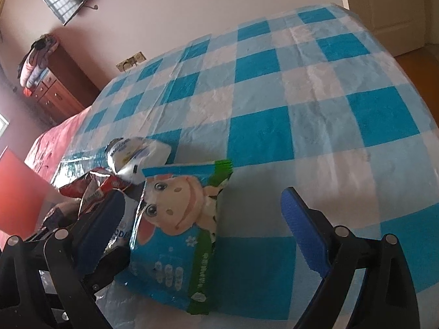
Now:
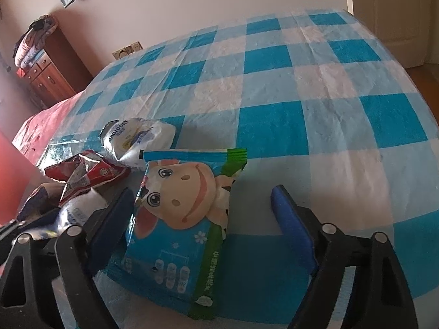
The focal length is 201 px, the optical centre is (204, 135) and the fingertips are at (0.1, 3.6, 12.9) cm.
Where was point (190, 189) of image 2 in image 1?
[181, 200]
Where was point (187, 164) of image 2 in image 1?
[179, 178]
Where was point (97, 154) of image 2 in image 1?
[106, 169]
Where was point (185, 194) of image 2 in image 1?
[177, 204]
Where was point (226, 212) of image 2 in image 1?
[214, 218]
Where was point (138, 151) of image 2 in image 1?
[132, 167]
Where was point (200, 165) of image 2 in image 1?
[190, 178]
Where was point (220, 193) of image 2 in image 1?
[207, 201]
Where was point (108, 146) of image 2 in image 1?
[110, 162]
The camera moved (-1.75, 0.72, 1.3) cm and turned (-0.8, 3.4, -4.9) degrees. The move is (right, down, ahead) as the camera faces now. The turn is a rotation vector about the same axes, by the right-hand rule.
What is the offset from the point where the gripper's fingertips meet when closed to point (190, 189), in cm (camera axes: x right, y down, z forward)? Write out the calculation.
In image 1: (181, 200)
Lens distortion: small
Without the rotation = (181, 200) rotated by (0.8, -3.4, 4.9) degrees = (164, 195)
Parallax in x = 164 - 190 = -26 px
Pixels from centre = 164 - 204 = -40 px
Depth = (focal length * move right - pixels from centre * move ahead) / parallax = (201 * (-1.75) - (-40) * 1.3) / (-26) = (-351.75 - (-52)) / (-26) = -299.75 / (-26) = 11.5 cm
Right of the camera = (x - centre x) * depth / focal length = (190 - 204) * 11.5 / 201 = -0.8 cm
Down from the camera = (y - centre y) * depth / focal length = (189 - 135) * 11.5 / 201 = 3.1 cm
From the fingertips = (right, down, depth) - fingertips = (-0.8, 3.1, 11.5) - (0.1, 3.6, 12.9) = (-0.9, -0.5, -1.4) cm
Would closing now pinch that exact spot? yes
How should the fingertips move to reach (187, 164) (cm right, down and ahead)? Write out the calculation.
In image 1: (179, 178)
Lens distortion: small
Without the rotation = (179, 178) rotated by (0.8, -3.4, 4.9) degrees = (163, 173)
Parallax in x = 163 - 187 = -24 px
Pixels from centre = 163 - 204 = -41 px
Depth = (focal length * move right - pixels from centre * move ahead) / parallax = (201 * (-1.75) - (-41) * 1.3) / (-24) = (-351.75 - (-53.3)) / (-24) = -298.45 / (-24) = 12.4 cm
Right of the camera = (x - centre x) * depth / focal length = (187 - 204) * 12.4 / 201 = -1.0 cm
Down from the camera = (y - centre y) * depth / focal length = (164 - 135) * 12.4 / 201 = 1.8 cm
From the fingertips = (right, down, depth) - fingertips = (-1.0, 1.8, 12.4) - (0.1, 3.6, 12.9) = (-1.1, -1.8, -0.5) cm
Would closing now pinch that exact spot? no
